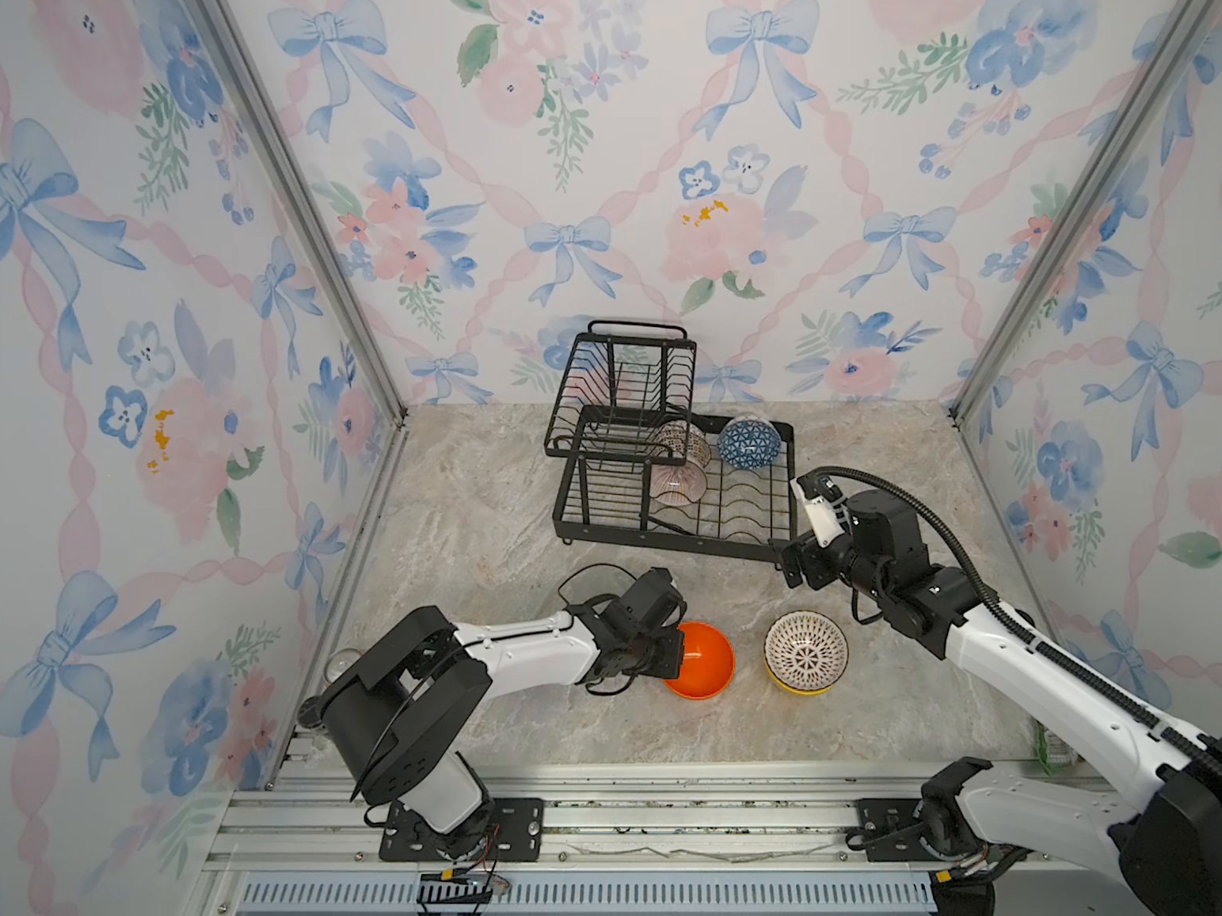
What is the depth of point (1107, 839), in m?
0.47
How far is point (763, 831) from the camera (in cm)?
76.4
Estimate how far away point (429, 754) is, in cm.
46.1
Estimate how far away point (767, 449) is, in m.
1.12
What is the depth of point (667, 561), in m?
1.00
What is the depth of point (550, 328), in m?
1.12
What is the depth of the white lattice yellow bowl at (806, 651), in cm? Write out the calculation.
True span ≈ 12.4 cm
Endpoints: (761, 651), (850, 651)
Apparent span = 850 − 761 = 89 px
Focal length ≈ 590 px
Depth = focal length × true span ÷ apparent span = 590 × 12.4 ÷ 89 = 82.2 cm
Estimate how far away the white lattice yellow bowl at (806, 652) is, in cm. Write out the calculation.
True span ≈ 11.8 cm
Endpoints: (806, 609), (806, 694)
Apparent span = 694 − 609 = 85 px
Depth = focal length × true span ÷ apparent span = 590 × 11.8 ÷ 85 = 81.9 cm
